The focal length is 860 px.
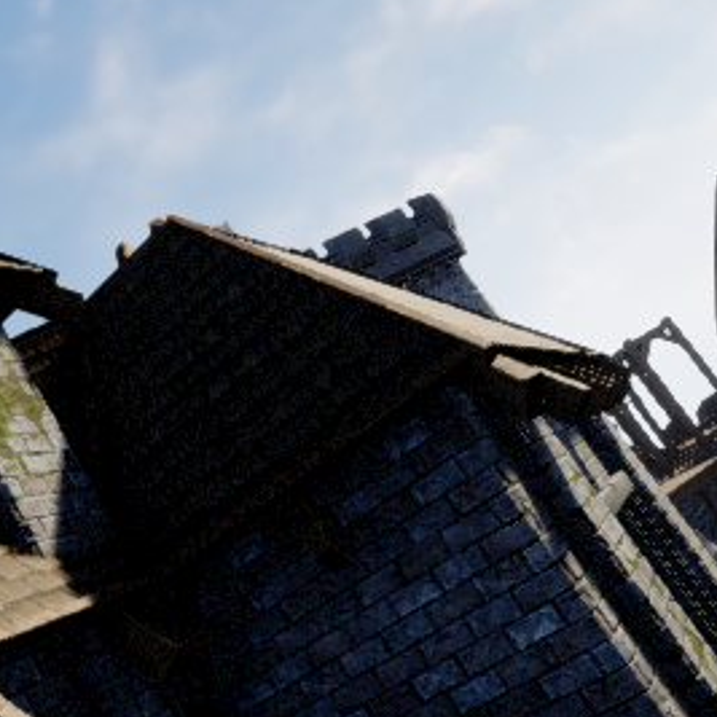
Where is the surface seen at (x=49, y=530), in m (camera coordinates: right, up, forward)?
(-2.31, -1.29, 6.10)

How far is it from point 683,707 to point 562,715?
84cm

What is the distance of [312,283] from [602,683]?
343cm

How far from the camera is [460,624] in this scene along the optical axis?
19.6ft

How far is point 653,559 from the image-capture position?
27.4ft

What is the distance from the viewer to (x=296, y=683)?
20.9 feet

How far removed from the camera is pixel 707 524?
1662 inches

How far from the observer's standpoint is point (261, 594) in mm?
6492

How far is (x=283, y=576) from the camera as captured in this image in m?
6.43

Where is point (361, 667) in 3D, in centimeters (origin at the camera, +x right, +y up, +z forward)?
(-1, -227, 621)

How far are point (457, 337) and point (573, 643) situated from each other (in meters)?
2.14

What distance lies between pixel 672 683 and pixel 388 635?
6.31 ft

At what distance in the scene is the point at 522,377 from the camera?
516 cm

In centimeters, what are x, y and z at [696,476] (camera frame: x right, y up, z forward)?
(1360, -500, 3709)

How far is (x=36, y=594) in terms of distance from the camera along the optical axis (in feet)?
17.7

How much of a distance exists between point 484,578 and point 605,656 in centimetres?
87

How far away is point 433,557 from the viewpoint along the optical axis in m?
6.03

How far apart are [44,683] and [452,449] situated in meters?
3.19
